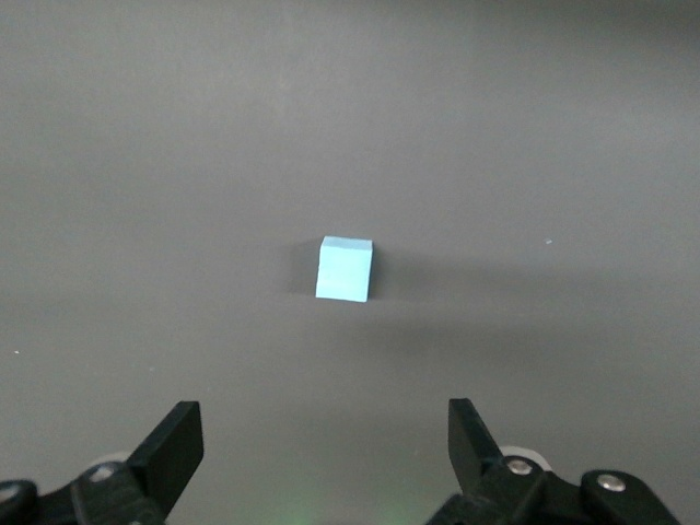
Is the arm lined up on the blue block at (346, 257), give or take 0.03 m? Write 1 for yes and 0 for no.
0
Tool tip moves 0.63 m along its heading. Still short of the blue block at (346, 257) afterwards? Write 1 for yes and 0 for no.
0
